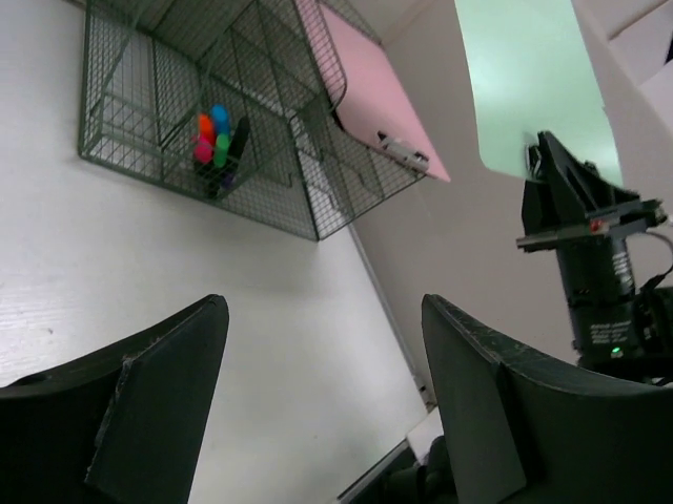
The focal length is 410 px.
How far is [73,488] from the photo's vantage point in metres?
0.068

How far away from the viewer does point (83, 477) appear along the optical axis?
0.225 feet

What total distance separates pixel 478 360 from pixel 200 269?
443 mm

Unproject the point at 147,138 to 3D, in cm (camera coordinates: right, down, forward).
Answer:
(-24.1, -15.1, 51.3)

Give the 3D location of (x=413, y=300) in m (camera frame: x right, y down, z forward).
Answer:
(0.151, 0.087, 0.840)

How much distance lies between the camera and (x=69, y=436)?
63 millimetres

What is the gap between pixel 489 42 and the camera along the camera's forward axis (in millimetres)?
357

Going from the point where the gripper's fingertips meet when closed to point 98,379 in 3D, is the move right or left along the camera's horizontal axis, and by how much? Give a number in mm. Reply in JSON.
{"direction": "left", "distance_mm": 38}

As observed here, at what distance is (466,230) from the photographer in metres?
0.780

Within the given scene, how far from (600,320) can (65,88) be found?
1.948 ft

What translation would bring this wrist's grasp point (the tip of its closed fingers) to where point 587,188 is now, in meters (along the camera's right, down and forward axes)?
(0.220, -0.076, 0.204)

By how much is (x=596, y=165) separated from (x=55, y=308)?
49.1 centimetres

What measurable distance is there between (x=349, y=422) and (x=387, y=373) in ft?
0.517

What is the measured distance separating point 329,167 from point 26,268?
0.651 meters

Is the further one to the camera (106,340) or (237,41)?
(237,41)

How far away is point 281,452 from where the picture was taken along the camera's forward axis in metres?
0.458

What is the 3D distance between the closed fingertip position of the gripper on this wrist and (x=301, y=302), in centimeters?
46.6

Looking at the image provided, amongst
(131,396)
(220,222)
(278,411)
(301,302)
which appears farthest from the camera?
(301,302)

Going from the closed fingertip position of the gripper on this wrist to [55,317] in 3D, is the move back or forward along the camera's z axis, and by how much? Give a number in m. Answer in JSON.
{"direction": "forward", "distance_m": 0.189}

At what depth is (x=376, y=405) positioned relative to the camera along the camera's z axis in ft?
2.104

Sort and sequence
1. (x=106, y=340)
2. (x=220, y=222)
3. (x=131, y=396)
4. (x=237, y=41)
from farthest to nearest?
1. (x=237, y=41)
2. (x=220, y=222)
3. (x=106, y=340)
4. (x=131, y=396)

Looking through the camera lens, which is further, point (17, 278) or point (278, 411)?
point (278, 411)

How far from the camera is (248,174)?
52.7 centimetres

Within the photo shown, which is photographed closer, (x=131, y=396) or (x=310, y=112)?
(x=131, y=396)

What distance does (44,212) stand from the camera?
0.372 metres

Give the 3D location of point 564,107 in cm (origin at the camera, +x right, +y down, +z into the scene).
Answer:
(20.7, -13.9, 37.5)

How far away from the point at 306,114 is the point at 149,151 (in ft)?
1.303
